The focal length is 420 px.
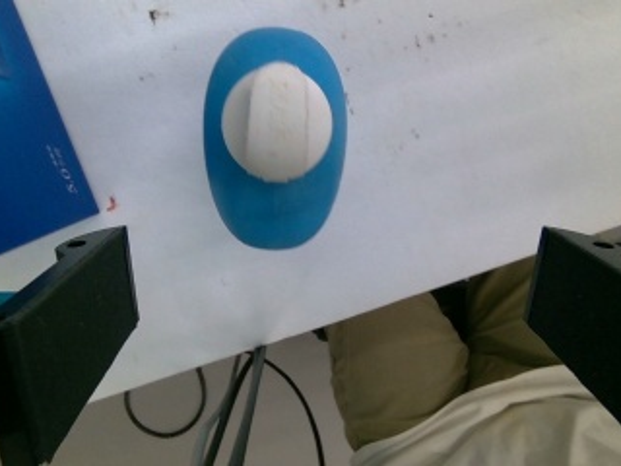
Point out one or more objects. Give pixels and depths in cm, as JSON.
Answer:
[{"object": "rounded cap", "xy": [276, 121], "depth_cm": 11.5}]

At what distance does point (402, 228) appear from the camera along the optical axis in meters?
0.330

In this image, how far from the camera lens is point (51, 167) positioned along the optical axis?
0.838 feet

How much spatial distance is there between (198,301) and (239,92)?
9.44 inches

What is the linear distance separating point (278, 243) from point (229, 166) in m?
0.042

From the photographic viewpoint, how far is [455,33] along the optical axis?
1.001ft

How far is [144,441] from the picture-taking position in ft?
3.441

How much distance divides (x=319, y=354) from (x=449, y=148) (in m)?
0.870

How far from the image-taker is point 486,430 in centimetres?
44.0

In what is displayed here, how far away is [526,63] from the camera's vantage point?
314mm

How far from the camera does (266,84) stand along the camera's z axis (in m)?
0.113

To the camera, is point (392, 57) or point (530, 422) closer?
point (392, 57)

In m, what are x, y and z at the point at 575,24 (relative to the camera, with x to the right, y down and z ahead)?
(0.192, -0.152, 0.312)

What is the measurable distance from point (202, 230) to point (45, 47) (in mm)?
164

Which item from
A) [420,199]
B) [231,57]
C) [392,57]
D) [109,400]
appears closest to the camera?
[231,57]

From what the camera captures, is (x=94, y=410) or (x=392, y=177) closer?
(x=392, y=177)

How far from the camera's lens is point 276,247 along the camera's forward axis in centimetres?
16.8

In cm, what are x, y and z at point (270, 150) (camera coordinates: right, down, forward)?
(-1.1, -2.3, 11.9)
